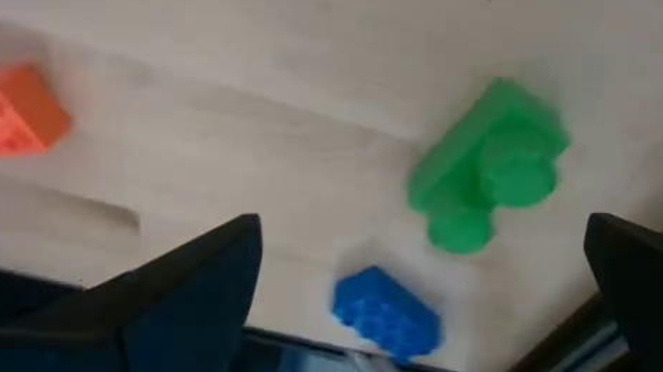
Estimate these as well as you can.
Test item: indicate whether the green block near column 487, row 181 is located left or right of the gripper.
Hmm, right.
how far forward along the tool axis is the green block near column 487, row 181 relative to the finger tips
Roughly 5.0 cm ahead of the tips.
